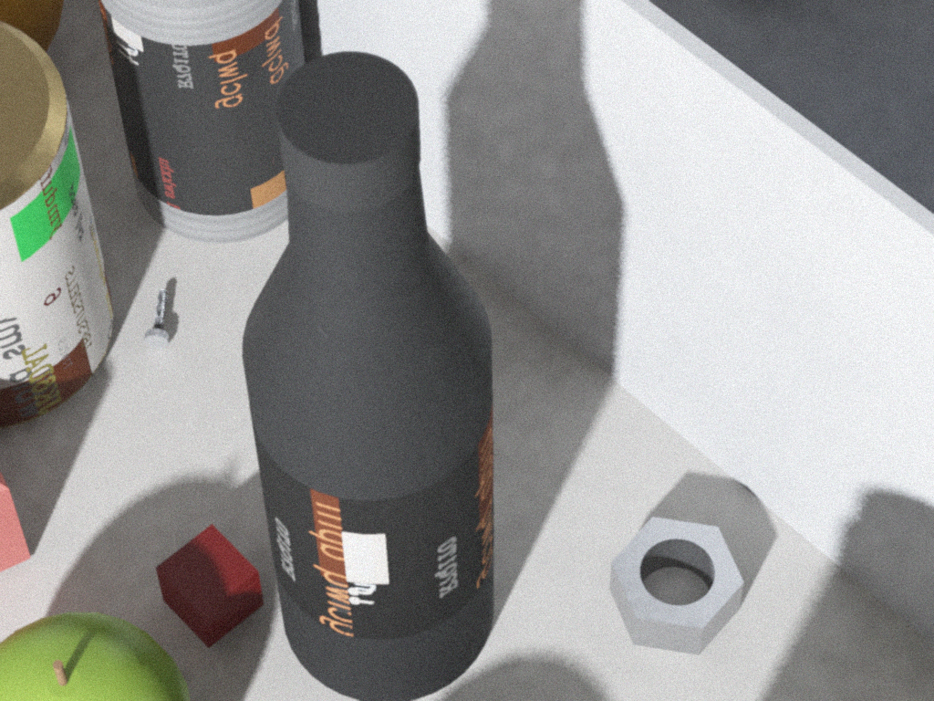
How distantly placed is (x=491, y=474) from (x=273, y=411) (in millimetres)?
76

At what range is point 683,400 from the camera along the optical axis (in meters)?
0.776

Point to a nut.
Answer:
[688,554]

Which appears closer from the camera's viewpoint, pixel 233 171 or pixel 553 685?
pixel 553 685

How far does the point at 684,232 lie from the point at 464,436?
0.333 ft

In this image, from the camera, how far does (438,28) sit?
74.4cm

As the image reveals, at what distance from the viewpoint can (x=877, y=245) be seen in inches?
25.34

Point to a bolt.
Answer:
(157,332)

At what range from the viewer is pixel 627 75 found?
2.236ft

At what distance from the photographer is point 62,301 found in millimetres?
760

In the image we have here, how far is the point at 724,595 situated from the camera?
745 millimetres

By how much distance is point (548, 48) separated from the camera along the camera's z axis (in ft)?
2.310

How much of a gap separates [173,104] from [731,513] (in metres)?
0.199

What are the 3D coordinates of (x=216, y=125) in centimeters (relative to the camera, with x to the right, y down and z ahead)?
(-7.2, -6.5, 78.0)

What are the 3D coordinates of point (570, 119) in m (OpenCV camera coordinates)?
(0.028, -0.062, 0.719)

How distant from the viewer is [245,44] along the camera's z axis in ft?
2.477

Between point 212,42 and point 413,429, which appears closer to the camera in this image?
point 413,429

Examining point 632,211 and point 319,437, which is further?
point 632,211

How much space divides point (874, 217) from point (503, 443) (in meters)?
0.186
